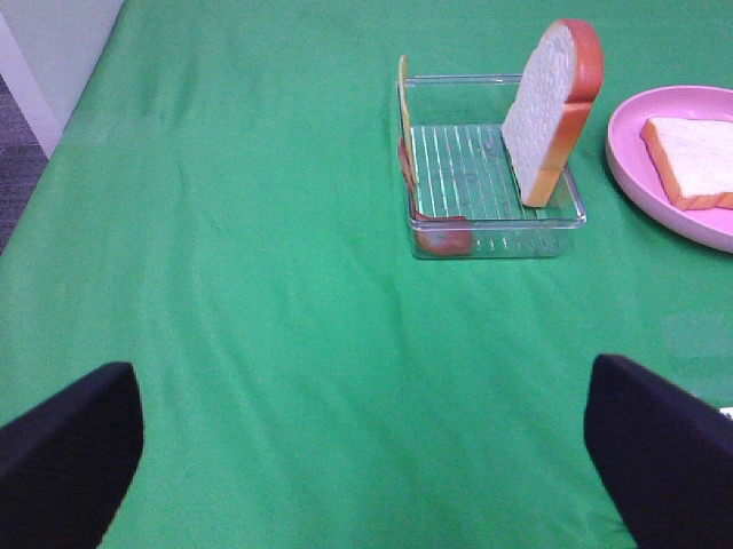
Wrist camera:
(1) For this image, determine the depth of point (401, 97). Use meters. Reply in plain English.
Solution: Along the camera's viewing axis, point (401, 97) is 0.522 m out.
(2) Which sits further from the lens, point (317, 462) or point (537, 304)? Reply in plain English.
Solution: For point (537, 304) versus point (317, 462), the deeper object is point (537, 304).
(3) What's the z-distance of point (222, 347) from the camera? Use meters. Reply in plain English.
Solution: Measured from the camera, point (222, 347) is 0.407 m away.
(4) What's the depth to point (376, 177)? Use meters. Reply in plain English.
Solution: From the viewpoint of this photo, point (376, 177) is 0.522 m away.
(5) distance from camera to point (414, 18)? Use meters. Reply in plain English.
Solution: Measured from the camera, point (414, 18) is 0.705 m away.
(6) Where along the depth axis is point (234, 304), counting from the camera? Use meters. Reply in plain English.
Solution: In this image, the depth of point (234, 304) is roughly 0.431 m.
